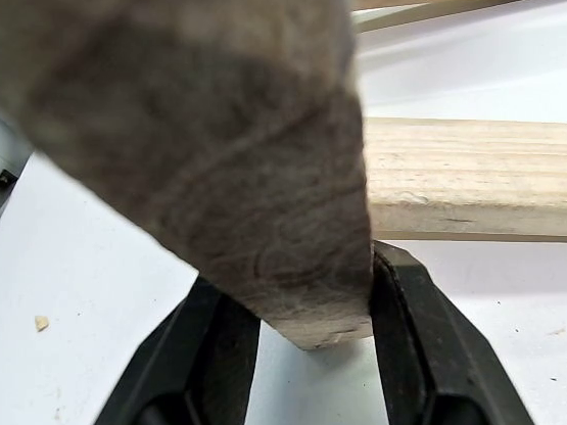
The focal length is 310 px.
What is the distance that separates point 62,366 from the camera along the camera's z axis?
123 millimetres

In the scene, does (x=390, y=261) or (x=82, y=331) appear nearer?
(x=390, y=261)

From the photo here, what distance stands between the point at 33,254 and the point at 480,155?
20.5 centimetres

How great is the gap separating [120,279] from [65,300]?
0.025 metres

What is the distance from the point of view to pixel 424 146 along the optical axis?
11.6 cm

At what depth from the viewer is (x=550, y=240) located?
4.44 inches

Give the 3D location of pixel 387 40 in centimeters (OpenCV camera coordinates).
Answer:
(6.9, -11.3, 20.9)

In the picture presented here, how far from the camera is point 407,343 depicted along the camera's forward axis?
2.18 inches

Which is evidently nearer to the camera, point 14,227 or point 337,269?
point 337,269

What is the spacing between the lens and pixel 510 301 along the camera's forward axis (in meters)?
0.104

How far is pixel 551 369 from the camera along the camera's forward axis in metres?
0.090

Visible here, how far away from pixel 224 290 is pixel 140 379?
0.021 meters

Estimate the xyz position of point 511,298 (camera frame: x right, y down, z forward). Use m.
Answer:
(0.081, 0.031, 0.104)

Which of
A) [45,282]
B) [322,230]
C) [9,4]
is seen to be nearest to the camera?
[9,4]

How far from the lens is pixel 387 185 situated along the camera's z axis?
0.351 feet

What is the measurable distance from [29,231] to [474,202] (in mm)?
209

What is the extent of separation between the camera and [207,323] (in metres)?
0.061

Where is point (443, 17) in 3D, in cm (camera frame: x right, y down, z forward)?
(10.8, -13.1, 21.2)

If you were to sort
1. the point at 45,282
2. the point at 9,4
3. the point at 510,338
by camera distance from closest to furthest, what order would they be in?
1. the point at 9,4
2. the point at 510,338
3. the point at 45,282

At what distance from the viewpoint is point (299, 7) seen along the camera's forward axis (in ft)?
0.120

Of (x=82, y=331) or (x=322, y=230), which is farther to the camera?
(x=82, y=331)

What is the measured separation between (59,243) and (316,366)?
13.9cm

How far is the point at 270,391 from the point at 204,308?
56 mm
